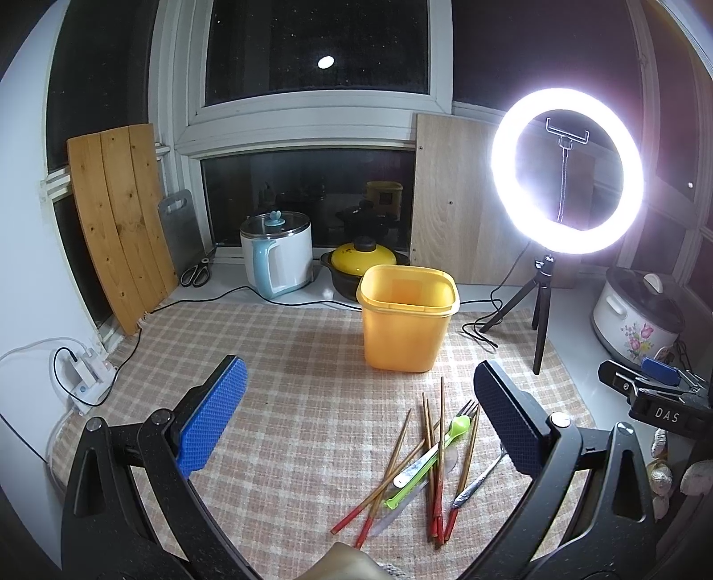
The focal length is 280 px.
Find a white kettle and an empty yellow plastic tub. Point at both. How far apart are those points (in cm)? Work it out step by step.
White kettle: pixel (279, 254), depth ≈ 56.4 cm
Empty yellow plastic tub: pixel (408, 319), depth ≈ 36.2 cm
Gap in the image plane ≈ 25.8 cm
Depth gap = 56.4 - 36.2 = 20.2 cm
Total distance = √(gap in the image plane² + depth gap²) = √(25.8² + 20.2²) = 32.8 cm
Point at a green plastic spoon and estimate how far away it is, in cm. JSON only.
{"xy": [434, 459], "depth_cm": 28.3}
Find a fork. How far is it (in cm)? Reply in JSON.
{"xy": [468, 408], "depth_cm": 35.9}
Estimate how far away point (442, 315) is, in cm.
34.7
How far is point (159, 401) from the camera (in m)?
0.34
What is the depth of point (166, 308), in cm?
54.9
